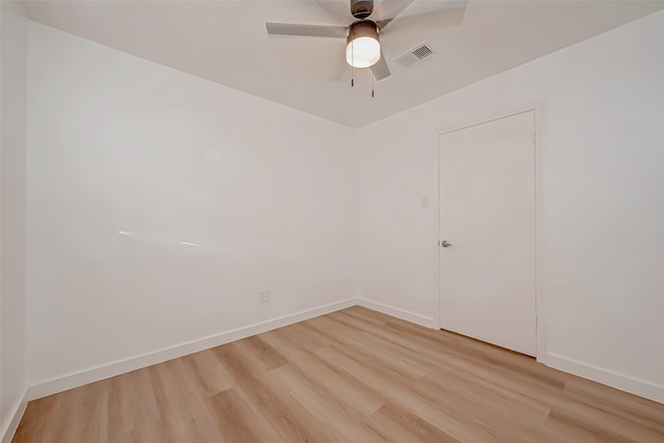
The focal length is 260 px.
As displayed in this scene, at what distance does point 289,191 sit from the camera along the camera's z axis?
3.01 metres

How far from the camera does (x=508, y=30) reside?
1.83 meters

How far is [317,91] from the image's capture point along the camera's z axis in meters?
2.68

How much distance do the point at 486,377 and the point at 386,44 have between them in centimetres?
256

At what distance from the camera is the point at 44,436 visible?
1414mm

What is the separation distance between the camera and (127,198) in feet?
6.68

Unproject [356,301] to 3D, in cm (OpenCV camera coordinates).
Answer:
(34, 112, 368)

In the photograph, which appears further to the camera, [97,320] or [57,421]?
[97,320]

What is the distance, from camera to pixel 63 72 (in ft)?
5.99

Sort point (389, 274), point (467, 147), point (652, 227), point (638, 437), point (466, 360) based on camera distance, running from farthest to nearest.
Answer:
1. point (389, 274)
2. point (467, 147)
3. point (466, 360)
4. point (652, 227)
5. point (638, 437)

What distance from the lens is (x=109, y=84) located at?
198 centimetres

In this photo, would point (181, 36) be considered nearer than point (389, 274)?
Yes

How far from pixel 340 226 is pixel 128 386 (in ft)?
8.32

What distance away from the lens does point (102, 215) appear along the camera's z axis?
1941mm

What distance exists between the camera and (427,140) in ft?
9.51

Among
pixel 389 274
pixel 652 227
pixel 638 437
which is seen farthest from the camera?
pixel 389 274

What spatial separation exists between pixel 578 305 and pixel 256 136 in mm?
3134

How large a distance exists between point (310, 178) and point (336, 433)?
8.05ft

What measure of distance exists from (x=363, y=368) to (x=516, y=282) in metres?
1.50

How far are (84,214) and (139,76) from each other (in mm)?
1154

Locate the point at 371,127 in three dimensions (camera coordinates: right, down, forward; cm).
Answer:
(54, -127, 353)

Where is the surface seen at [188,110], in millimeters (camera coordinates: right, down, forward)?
(-1274, -984, 2324)
